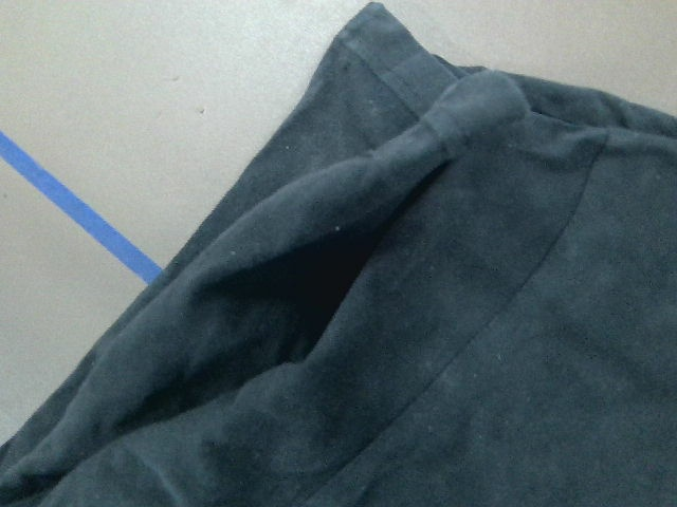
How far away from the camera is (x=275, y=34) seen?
220 mm

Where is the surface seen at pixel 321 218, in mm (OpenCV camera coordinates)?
(-6, -10, 145)

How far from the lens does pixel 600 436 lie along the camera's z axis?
0.558ft

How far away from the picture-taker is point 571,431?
0.171 m

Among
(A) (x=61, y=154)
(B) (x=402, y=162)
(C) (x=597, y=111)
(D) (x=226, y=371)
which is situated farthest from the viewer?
(A) (x=61, y=154)

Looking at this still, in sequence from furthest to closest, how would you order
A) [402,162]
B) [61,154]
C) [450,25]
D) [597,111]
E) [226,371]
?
[61,154], [450,25], [597,111], [226,371], [402,162]

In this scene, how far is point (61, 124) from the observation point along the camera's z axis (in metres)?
0.237

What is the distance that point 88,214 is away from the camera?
231 millimetres

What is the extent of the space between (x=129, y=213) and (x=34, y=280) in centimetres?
5.9

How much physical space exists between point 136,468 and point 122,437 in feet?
0.044

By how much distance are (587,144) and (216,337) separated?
15.1 cm

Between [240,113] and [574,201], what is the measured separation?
0.474 ft

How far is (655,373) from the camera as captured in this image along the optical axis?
0.171 m

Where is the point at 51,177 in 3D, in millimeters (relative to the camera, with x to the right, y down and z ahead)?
(-139, -36, 236)

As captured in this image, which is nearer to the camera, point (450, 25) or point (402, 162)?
point (402, 162)

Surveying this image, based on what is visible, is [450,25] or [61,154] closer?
[450,25]

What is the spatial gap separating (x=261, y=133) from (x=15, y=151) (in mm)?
127

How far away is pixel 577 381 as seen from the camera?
0.173 metres

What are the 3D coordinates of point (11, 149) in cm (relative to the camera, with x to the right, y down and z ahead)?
(-16.3, -5.1, 24.1)

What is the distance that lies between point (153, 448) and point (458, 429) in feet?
0.332

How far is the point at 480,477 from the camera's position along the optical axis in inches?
6.69

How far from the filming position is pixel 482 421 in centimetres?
17.1

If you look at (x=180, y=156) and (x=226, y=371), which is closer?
(x=226, y=371)
